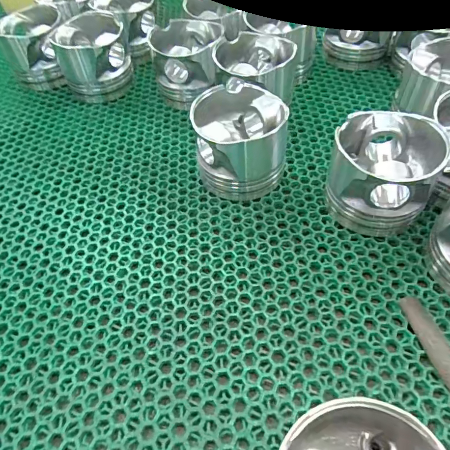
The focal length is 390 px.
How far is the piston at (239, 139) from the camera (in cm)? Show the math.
Endpoints: (236, 77), (236, 201)
Actual size ≈ 12.1 cm
Size in the image = 201 − 77 = 124 px
Depth = focal length × actual size ÷ size in the image = 390 × 12.1 ÷ 124 = 38.1 cm
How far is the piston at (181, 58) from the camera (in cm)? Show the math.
Endpoints: (185, 19), (185, 110)
Actual size ≈ 11.3 cm
Size in the image = 110 − 19 = 91 px
Depth = focal length × actual size ÷ size in the image = 390 × 11.3 ÷ 91 = 48.4 cm
